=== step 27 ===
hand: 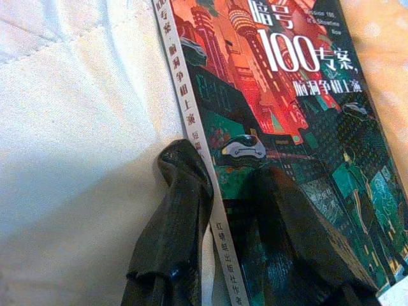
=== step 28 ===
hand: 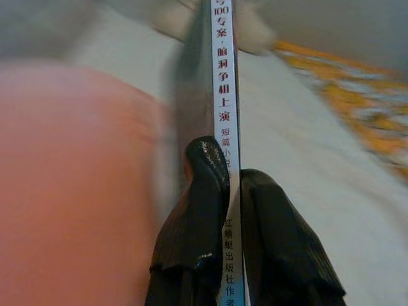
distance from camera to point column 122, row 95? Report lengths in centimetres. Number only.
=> 31.0
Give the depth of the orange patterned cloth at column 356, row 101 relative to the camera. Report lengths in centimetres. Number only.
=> 82.6
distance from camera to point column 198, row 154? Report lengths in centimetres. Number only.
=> 9.2
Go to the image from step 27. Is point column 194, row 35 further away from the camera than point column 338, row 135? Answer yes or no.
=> no
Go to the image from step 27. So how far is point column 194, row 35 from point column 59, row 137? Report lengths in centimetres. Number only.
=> 6.5
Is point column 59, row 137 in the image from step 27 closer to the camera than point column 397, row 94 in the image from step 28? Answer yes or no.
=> yes
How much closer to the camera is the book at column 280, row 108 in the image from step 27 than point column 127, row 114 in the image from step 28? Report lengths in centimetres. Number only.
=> 16.1
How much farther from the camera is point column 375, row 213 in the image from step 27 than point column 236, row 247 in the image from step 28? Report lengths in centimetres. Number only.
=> 4.7
